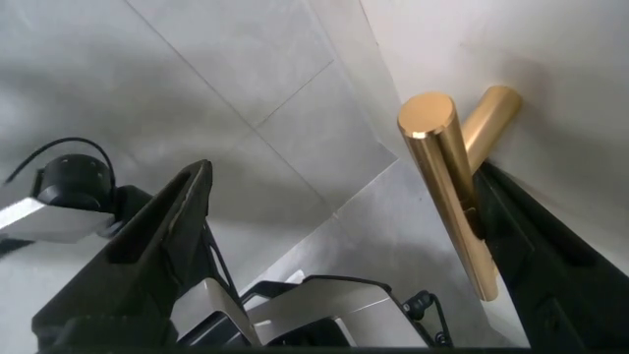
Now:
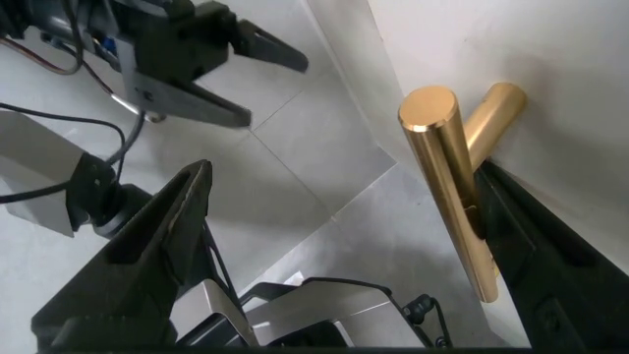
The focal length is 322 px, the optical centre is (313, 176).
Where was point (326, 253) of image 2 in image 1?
[328, 250]
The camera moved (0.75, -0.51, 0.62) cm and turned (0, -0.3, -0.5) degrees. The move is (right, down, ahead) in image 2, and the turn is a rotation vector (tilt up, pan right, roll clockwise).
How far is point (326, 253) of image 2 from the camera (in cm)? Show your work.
Same point in image 1: (328, 250)
Lens distortion: small
Without the rotation = (328, 250) rotated by (0, 0.3, 0.5) degrees = (329, 250)
Shift in x = 329 − 326 = 3 px, too small to triangulate
Estimated depth ≈ 87.1 cm
